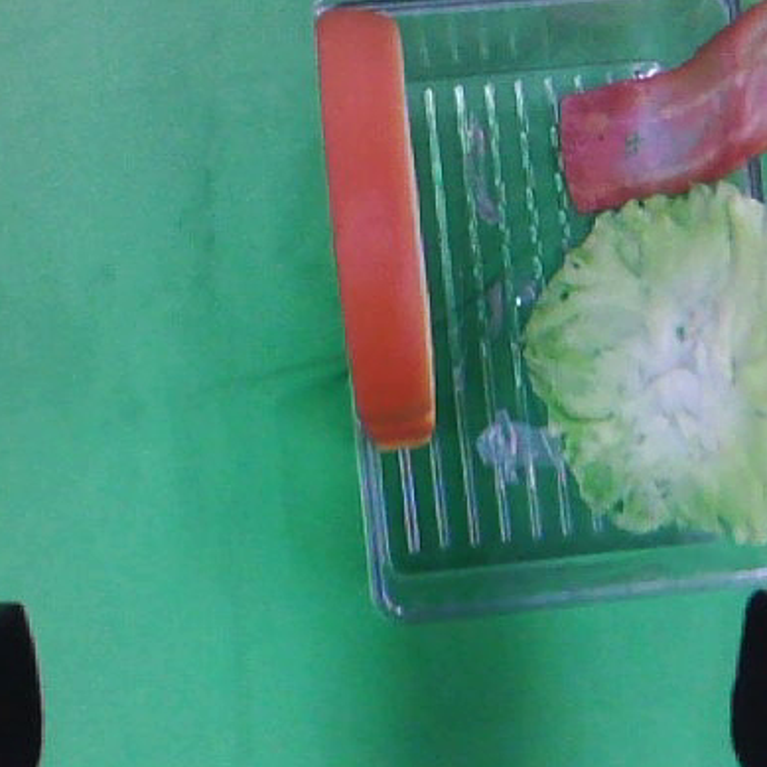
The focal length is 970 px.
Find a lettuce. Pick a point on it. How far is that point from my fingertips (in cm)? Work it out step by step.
Where the fingertips would meet: pixel (383, 666), depth: about 12.1 cm
Lettuce: pixel (679, 359), depth: about 33.1 cm
Ahead = object depth - fingertip depth = 33.1 - 12.1 = 21.0 cm
Right of the fingertips: about 10.0 cm
Down from the fingertips: about -4.9 cm
Total distance = sqrt(ahead^2 + right^2 + down^2) = sqrt(21.0^2 + 10.0^2 + (-4.9)^2) = 23.8 cm
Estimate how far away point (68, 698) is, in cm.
32.9
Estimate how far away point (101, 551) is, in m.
0.332
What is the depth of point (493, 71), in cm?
34.8
